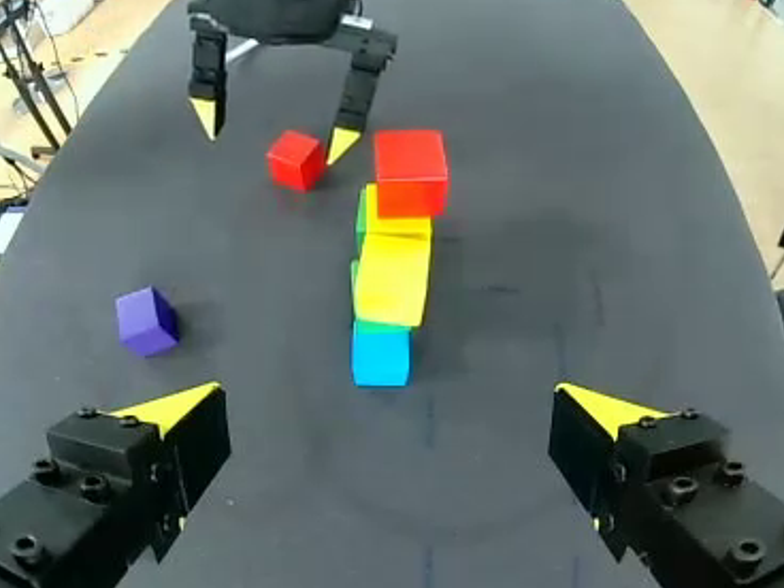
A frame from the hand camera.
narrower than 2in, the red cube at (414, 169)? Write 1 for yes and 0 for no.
1
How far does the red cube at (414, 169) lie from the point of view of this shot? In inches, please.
7.5in
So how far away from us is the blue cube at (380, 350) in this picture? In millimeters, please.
234mm
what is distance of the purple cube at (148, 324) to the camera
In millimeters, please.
233mm
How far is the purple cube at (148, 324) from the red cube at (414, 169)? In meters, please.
0.182m
